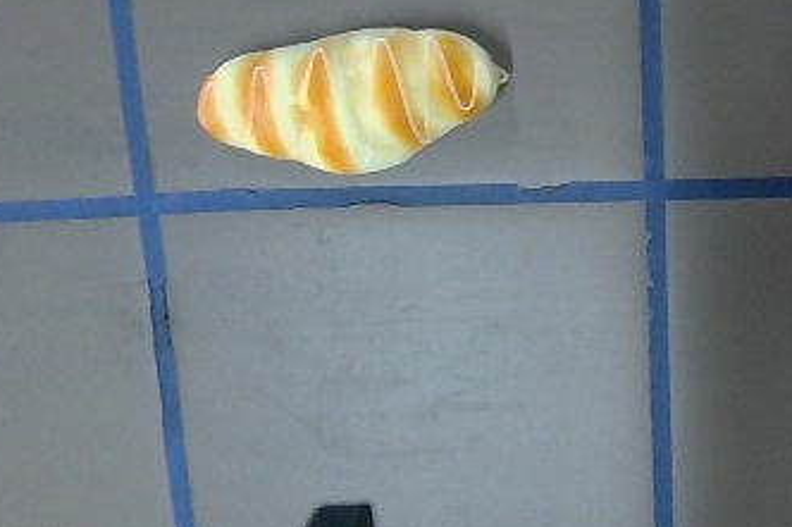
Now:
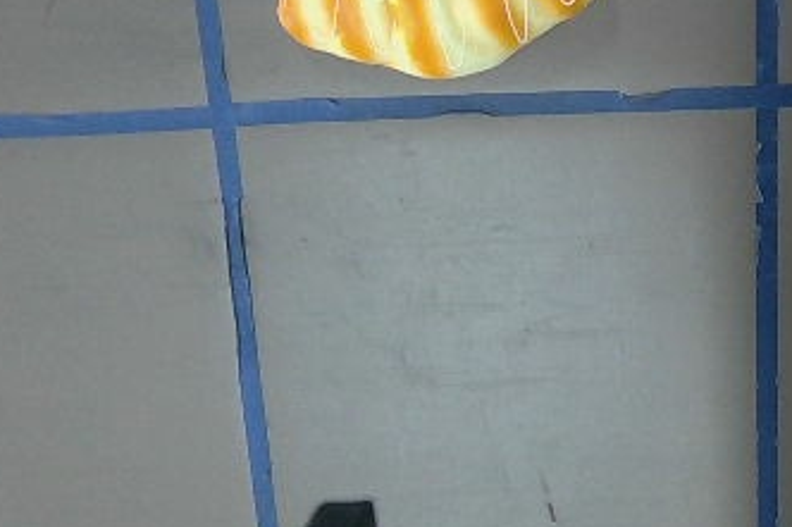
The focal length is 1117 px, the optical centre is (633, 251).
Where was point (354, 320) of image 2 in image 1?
[273, 395]
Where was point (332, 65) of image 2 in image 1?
[249, 160]
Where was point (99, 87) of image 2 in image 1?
[31, 178]
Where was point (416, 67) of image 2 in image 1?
[325, 164]
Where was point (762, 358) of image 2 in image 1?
[655, 429]
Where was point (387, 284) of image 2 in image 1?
[304, 361]
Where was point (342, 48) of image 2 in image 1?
[257, 146]
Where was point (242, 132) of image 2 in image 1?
[165, 219]
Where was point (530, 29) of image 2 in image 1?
[431, 132]
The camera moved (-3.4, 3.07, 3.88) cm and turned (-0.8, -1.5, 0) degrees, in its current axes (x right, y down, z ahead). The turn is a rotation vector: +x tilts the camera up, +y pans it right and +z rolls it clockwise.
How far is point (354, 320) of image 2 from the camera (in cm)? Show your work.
In image 1: (273, 395)
Lens distortion: small
Corrected for the turn = (273, 395) rotated by (0.8, 1.5, 0) degrees = (306, 378)
Disparity in y = 378 − 320 = 58 px
Pixels from centre = 378 − 251 = 127 px
Depth = (focal length × move down − pixels from centre × move ahead) ÷ disparity = (1117 × 3.07 − 127 × 3.88) ÷ 58 = (3429.19 − 492.76) ÷ 58 = 2936.43 ÷ 58 = 50.6 cm
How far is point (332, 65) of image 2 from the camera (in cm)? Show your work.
In image 1: (249, 160)
Lens distortion: small
Corrected for the turn = (249, 160) rotated by (0.8, 1.5, 0) degrees = (281, 145)
Disparity in y = 145 − 65 = 80 px
Pixels from centre = 145 − 251 = -106 px
Depth = (focal length × move down − pixels from centre × move ahead) ÷ disparity = (1117 × 3.07 − (-106) × 3.88) ÷ 80 = (3429.19 − (-411.28)) ÷ 80 = 3840.47 ÷ 80 = 48.0 cm
